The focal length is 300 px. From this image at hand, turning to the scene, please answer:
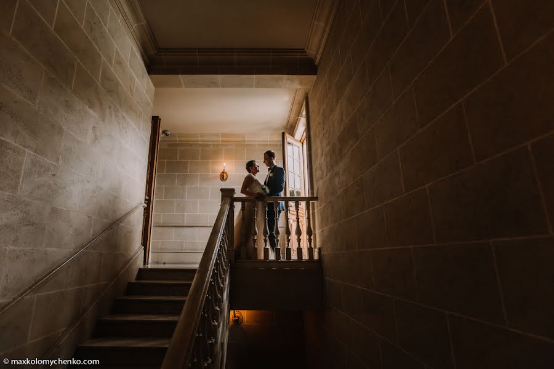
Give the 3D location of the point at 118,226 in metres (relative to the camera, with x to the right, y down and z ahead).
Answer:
(-1.68, 0.44, 3.19)

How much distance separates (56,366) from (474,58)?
10.3ft

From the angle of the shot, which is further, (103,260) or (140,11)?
(140,11)

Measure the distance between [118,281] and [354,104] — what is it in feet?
9.69

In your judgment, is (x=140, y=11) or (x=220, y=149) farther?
(x=220, y=149)

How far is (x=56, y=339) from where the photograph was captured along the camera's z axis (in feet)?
7.25

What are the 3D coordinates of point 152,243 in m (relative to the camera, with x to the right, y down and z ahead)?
(-2.51, 1.20, 6.07)

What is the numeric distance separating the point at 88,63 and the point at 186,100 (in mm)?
2653

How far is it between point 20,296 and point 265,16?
3.55 meters

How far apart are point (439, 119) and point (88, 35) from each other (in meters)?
2.92

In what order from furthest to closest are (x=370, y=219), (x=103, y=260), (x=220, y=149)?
1. (x=220, y=149)
2. (x=103, y=260)
3. (x=370, y=219)

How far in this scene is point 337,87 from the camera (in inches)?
121

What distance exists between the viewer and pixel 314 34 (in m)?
3.81

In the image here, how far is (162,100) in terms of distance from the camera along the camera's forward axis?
207 inches

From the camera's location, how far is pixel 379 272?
2.05 meters

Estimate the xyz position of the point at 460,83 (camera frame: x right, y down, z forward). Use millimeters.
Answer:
(776, -426, 1275)

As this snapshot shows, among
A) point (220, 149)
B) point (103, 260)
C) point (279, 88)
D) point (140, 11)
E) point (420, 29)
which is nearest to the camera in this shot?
point (420, 29)

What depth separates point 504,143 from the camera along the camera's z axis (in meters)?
1.06

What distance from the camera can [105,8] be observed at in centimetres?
297

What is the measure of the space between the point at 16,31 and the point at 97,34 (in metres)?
1.08

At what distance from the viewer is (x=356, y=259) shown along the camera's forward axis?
249 cm

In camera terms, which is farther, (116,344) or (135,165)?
(135,165)

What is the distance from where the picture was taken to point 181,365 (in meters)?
1.30
